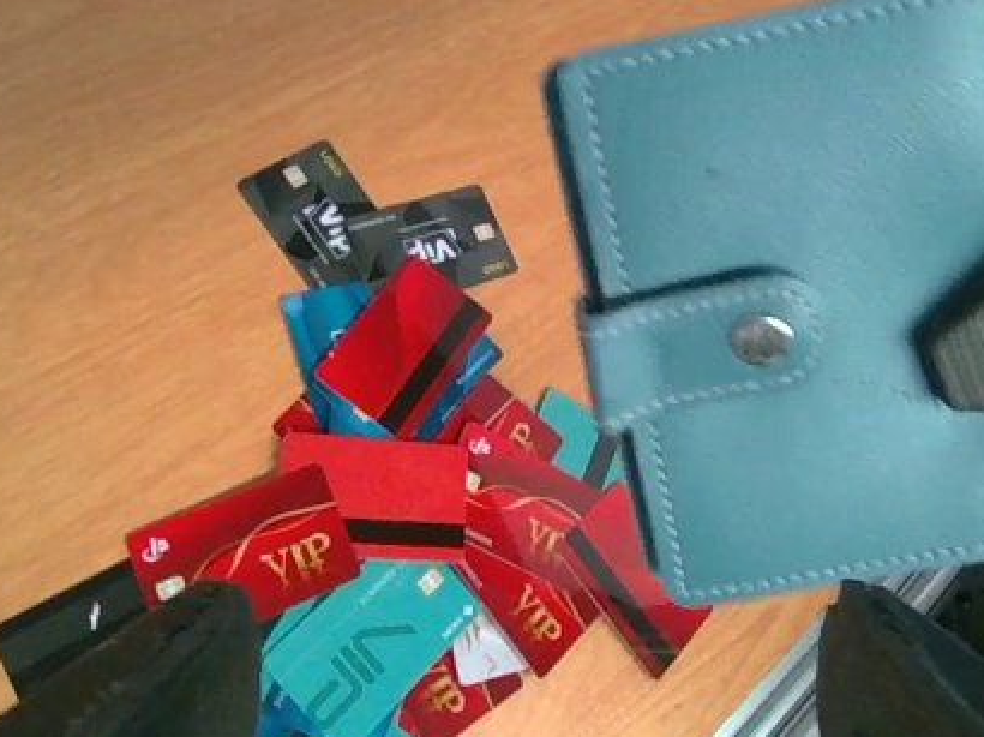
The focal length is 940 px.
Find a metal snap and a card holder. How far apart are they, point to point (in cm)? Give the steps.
Metal snap: pixel (762, 337), depth ≈ 15.7 cm
Card holder: pixel (788, 176), depth ≈ 15.3 cm
Offset across the image ≈ 2.7 cm
Depth offset = 15.7 - 15.3 = 0.4 cm
Distance = sqrt(offset across the image^2 + depth offset^2) = sqrt(2.7^2 + 0.4^2) = 2.7 cm
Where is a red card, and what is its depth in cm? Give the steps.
Pixel: (270, 536)
Edges: (145, 595), (343, 519)
Size in pixels = sqrt((343 - 145)^2 + (595 - 519)^2) = 212 px
Real size ≈ 8.5 cm
Depth = focal length * real size / size in pixels = 940 * 8.5 / 212 = 37.7 cm
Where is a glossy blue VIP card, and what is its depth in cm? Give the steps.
Pixel: (378, 632)
Edges: (303, 708), (449, 569)
Size in pixels = sqrt((449 - 303)^2 + (708 - 569)^2) = 202 px
Real size ≈ 8.4 cm
Depth = focal length * real size / size in pixels = 940 * 8.4 / 202 = 39.1 cm
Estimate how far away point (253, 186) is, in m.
0.461
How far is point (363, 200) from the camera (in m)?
0.482
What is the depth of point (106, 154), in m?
0.436
